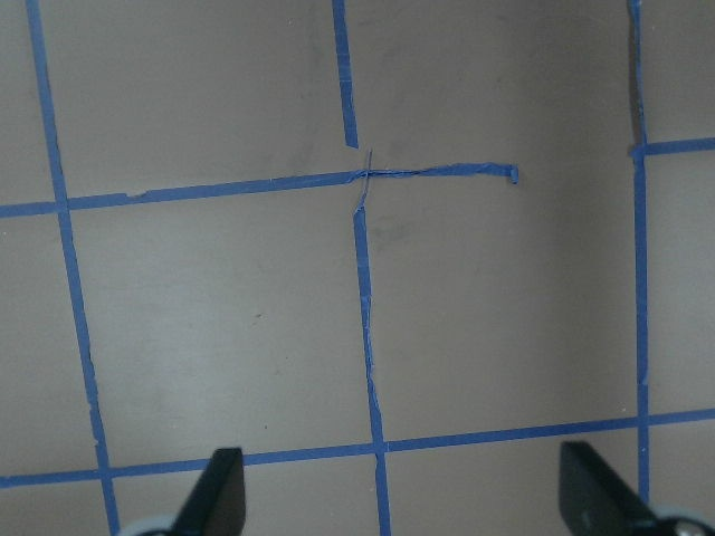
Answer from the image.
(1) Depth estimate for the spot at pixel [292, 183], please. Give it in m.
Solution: 0.431 metres.
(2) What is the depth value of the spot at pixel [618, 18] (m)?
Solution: 0.418 metres.
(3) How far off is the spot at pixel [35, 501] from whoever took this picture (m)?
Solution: 0.463 metres.
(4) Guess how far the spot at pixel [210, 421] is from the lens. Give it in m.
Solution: 0.457 metres.
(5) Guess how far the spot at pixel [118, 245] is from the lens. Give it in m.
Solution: 0.435 metres.
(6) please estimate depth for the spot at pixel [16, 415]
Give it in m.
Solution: 0.452 metres.
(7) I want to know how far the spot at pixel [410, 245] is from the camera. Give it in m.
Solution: 0.440 metres.
